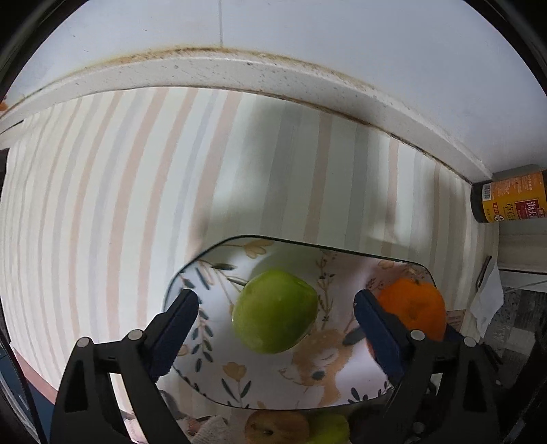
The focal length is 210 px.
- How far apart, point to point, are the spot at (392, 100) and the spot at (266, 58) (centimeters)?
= 12.4
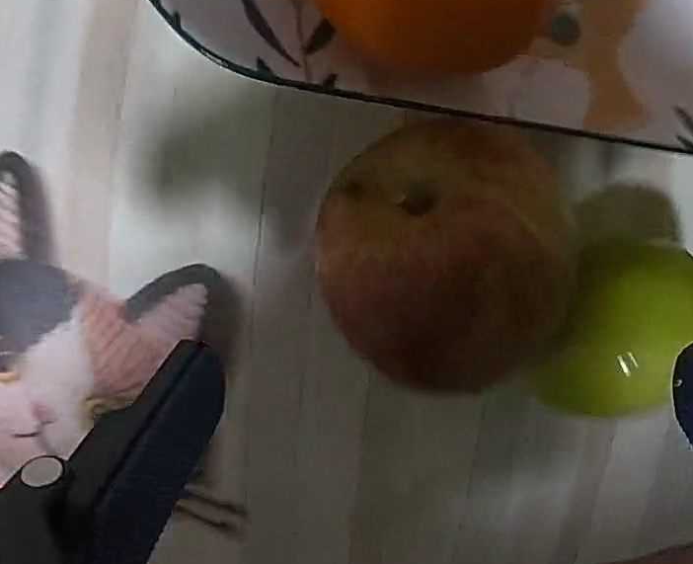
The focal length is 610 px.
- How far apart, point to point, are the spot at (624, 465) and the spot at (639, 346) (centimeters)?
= 9.6
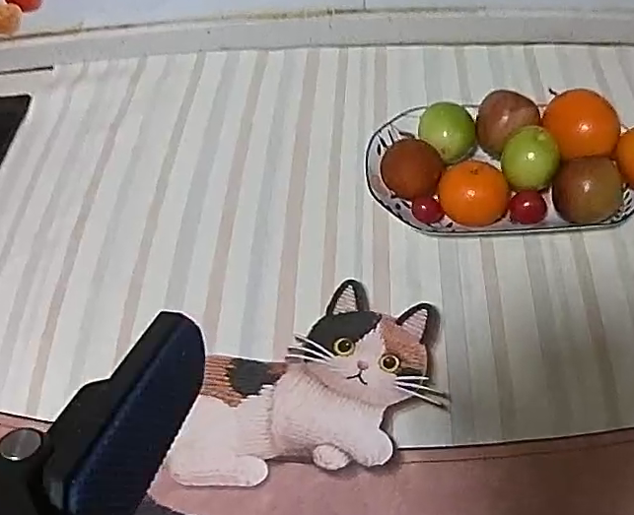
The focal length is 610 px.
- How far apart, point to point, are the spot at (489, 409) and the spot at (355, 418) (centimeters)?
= 10.1
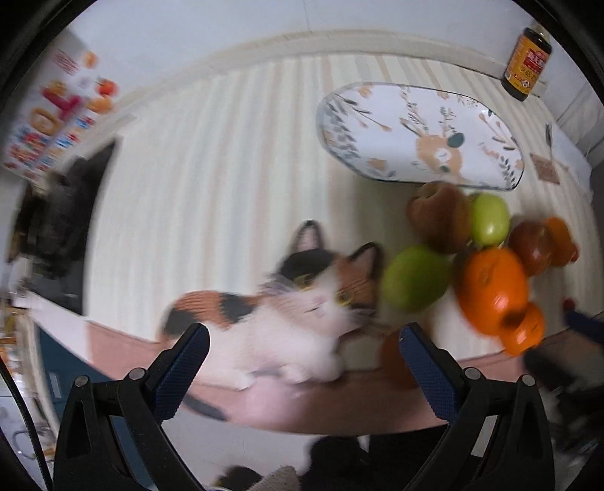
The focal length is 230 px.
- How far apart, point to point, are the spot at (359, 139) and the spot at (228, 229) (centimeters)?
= 15.9
